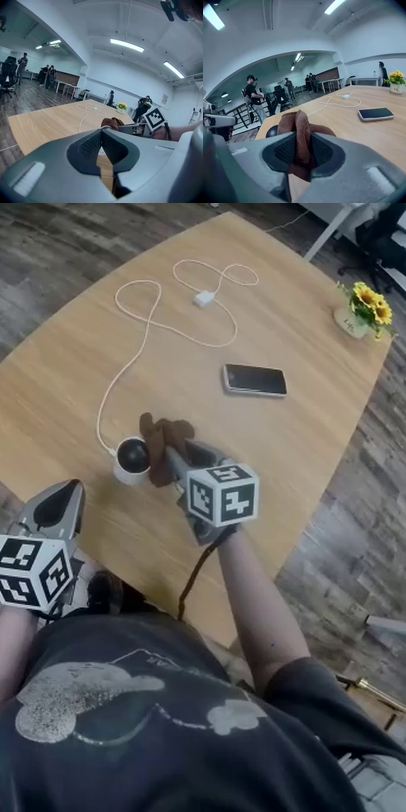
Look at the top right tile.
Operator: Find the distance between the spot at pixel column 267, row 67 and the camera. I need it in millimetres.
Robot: Its depth is about 4521 millimetres.
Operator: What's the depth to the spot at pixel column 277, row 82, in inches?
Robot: Approximately 199.1 inches.
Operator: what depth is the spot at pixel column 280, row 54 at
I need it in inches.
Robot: 62.5 inches or so.
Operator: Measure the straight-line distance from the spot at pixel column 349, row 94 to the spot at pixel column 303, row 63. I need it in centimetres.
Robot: Roughly 602.7 centimetres in a straight line.
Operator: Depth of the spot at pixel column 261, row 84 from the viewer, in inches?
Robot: Its depth is about 182.0 inches.
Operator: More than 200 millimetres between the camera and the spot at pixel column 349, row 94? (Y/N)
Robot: Y
